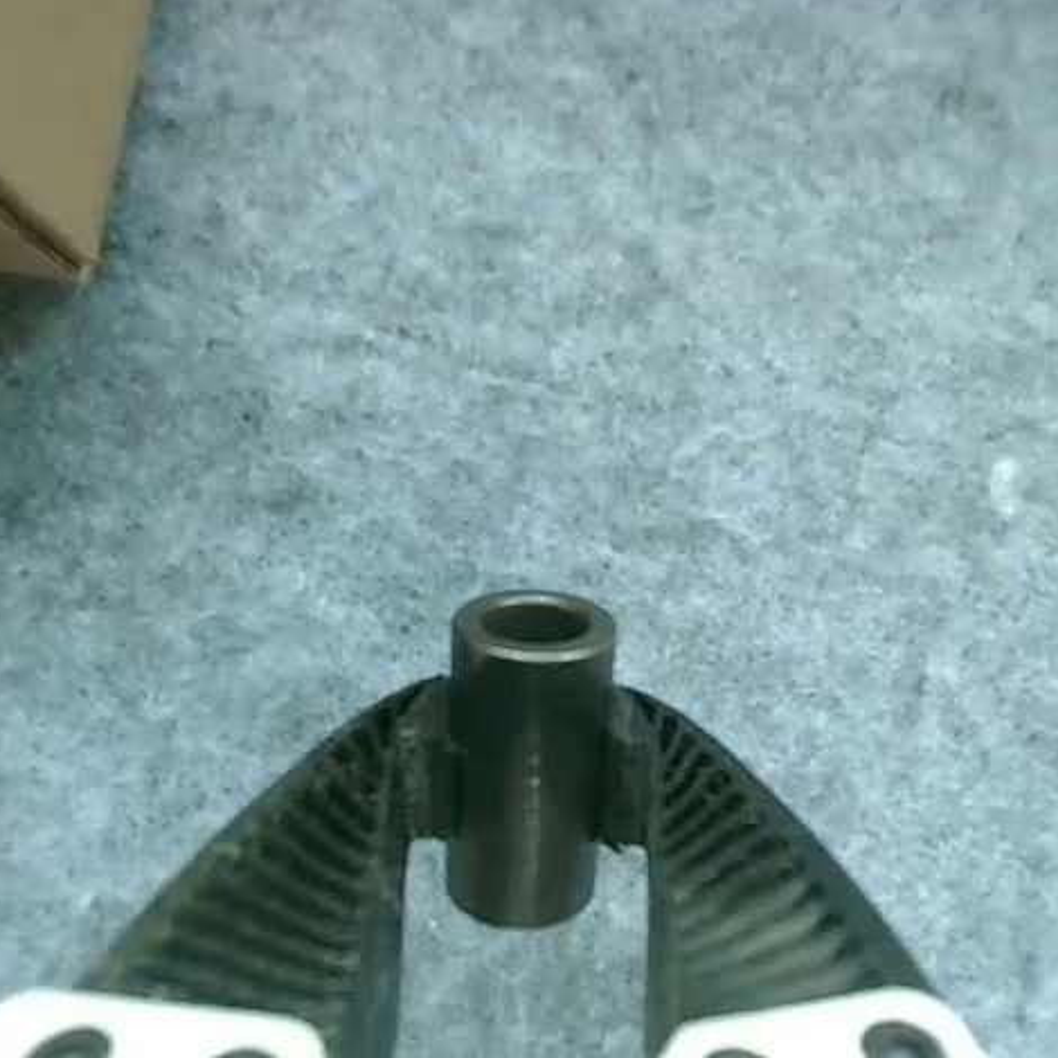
<question>Sanity check: how long is the short dark metal sleeve located at <530, 685> really? No need to be exact.</question>
<answer>4 cm</answer>
<question>Checking: how far is the short dark metal sleeve located at <530, 685> from my camera right now? No need to be exact.</question>
<answer>11 cm</answer>
<question>Would a 3 cm slot accommodate the short dark metal sleeve located at <530, 685> widthwise?</question>
<answer>Yes</answer>
